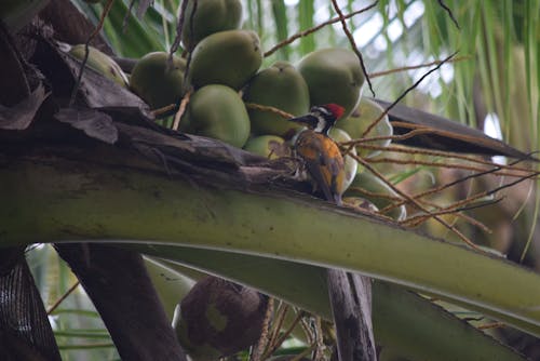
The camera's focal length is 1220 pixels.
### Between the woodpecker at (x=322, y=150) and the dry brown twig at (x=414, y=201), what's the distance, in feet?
1.1 ft

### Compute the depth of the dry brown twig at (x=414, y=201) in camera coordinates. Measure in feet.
9.9 ft

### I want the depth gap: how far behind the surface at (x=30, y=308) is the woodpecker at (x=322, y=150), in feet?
1.4 ft

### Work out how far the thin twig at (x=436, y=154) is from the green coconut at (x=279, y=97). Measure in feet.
1.4 ft

